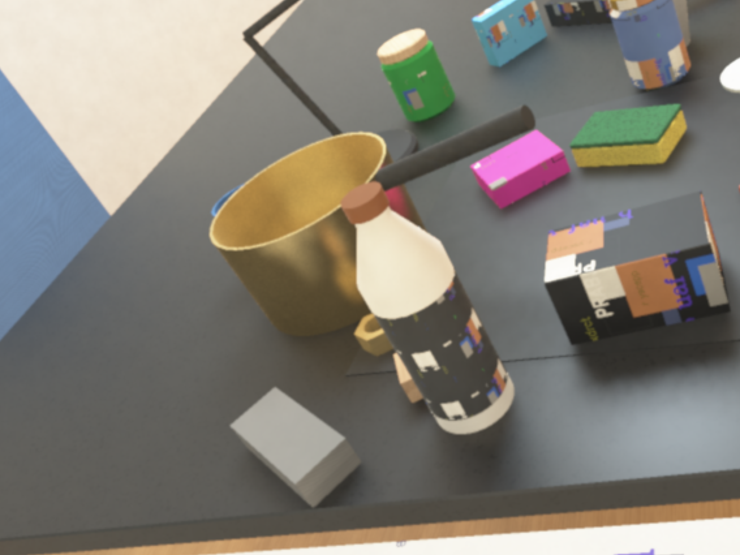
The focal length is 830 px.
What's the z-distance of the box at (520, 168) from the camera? 85.9 centimetres
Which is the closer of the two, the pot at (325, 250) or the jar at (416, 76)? the pot
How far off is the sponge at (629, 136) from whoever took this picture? 80.4 centimetres
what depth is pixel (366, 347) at 76.4 centimetres
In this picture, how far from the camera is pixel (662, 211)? 61.9 centimetres
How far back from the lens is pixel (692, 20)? 102.2 centimetres
